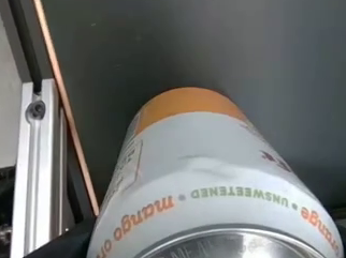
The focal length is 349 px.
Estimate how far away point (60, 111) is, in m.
0.20
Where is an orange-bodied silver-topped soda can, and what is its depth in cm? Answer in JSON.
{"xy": [216, 243], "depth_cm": 6.9}
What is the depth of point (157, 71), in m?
0.19
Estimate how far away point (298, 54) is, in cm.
19.0
